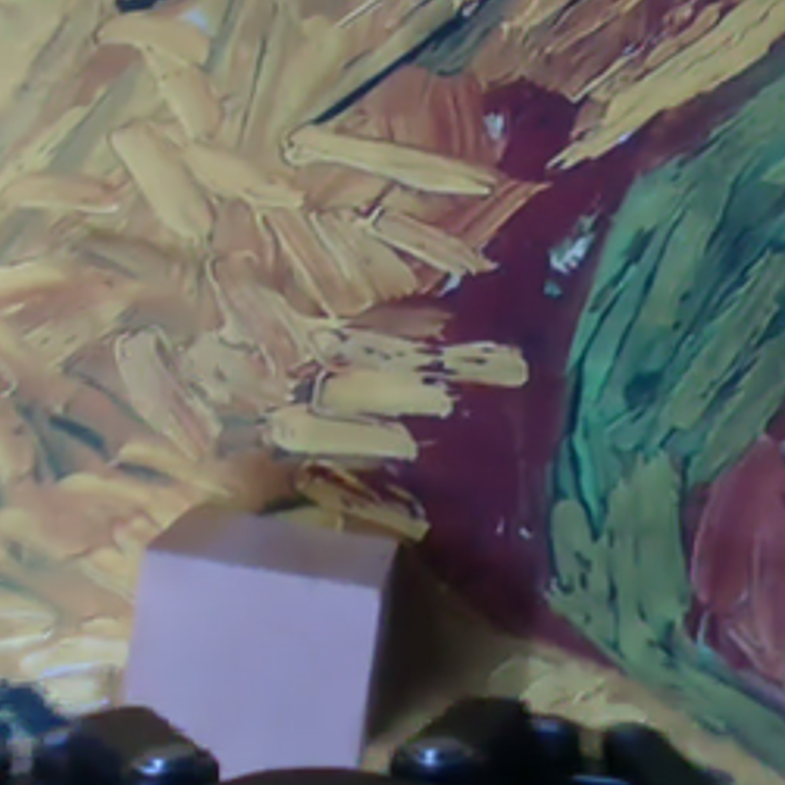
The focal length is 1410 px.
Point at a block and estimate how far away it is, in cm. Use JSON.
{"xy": [261, 620], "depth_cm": 33.6}
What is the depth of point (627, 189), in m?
0.38
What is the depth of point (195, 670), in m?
0.34
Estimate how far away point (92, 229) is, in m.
0.40
